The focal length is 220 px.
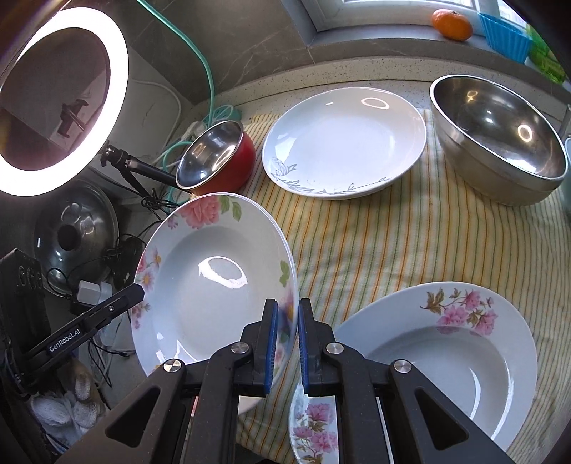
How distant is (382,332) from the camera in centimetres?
13.2

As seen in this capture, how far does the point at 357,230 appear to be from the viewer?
187mm

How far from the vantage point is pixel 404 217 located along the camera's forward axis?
169 mm

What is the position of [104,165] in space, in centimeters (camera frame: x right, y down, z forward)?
(-30.1, -13.6, 25.3)

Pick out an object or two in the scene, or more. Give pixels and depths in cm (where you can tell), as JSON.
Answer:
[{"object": "steel bowl", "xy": [500, 139]}, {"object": "white plate", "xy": [343, 139], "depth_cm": 22.9}, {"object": "pot lid", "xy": [77, 232]}, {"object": "red bowl", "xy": [218, 157], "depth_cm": 27.7}, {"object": "ring light", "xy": [64, 100]}]

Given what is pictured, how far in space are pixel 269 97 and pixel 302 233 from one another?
369 millimetres

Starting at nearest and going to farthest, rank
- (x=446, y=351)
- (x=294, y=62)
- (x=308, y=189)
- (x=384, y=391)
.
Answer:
(x=384, y=391), (x=446, y=351), (x=308, y=189), (x=294, y=62)

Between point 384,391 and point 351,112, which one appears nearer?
point 384,391

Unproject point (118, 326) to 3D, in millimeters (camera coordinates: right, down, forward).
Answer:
(-385, 179, 373)

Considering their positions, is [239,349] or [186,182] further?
[186,182]

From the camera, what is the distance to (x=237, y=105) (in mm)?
446

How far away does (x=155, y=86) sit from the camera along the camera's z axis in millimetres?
358

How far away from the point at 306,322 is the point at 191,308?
0.412 feet

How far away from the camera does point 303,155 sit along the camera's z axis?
0.790 feet

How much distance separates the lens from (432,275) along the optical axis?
14.7cm

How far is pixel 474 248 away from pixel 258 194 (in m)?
0.23

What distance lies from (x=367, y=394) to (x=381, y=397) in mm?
18

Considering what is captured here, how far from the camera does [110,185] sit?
399 mm
